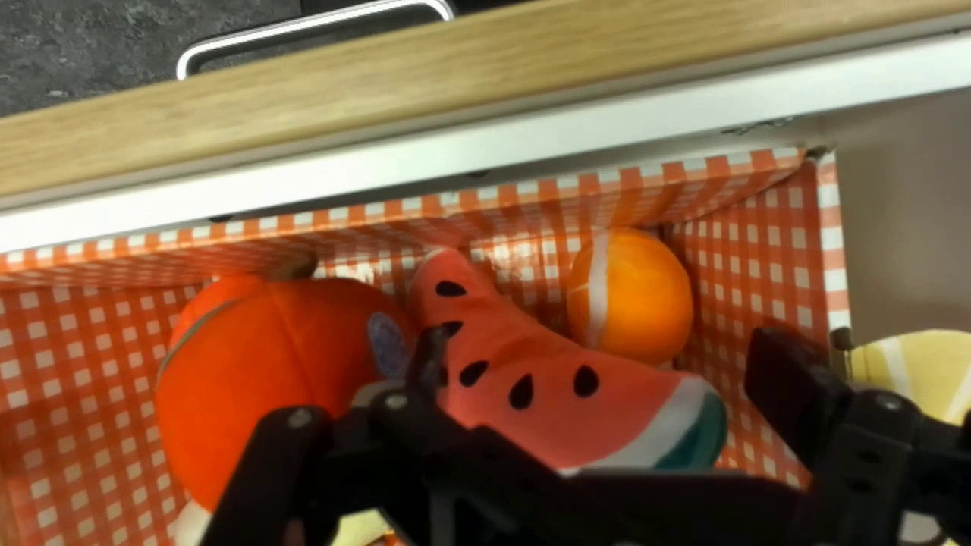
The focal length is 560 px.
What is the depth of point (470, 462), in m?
0.09
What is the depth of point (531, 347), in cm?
17.8
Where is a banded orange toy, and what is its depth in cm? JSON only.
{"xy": [641, 295], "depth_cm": 20.0}
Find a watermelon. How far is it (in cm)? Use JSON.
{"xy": [554, 395], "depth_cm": 16.0}
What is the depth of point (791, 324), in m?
0.16
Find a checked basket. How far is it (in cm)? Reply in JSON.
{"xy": [758, 258], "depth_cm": 17.2}
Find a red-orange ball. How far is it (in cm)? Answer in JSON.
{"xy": [266, 356], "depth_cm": 15.0}
